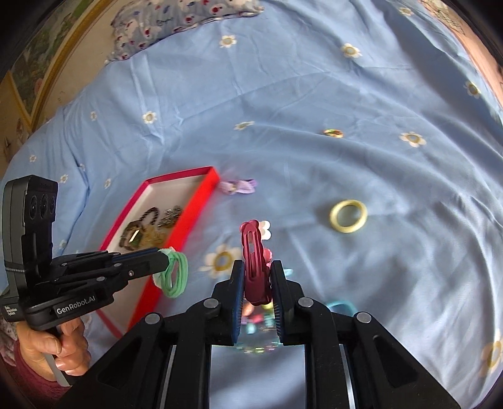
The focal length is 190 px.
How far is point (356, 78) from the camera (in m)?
0.309
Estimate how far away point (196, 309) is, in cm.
7.4
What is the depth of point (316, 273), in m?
0.160
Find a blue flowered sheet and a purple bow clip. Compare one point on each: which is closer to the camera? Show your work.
Blue flowered sheet: pixel (243, 97), depth ≈ 41.7 cm
Purple bow clip: pixel (233, 186), depth ≈ 25.3 cm
Comparison: 25.3 < 41.7
Closer to the camera: purple bow clip
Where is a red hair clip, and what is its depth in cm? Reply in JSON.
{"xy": [257, 284], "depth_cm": 11.2}
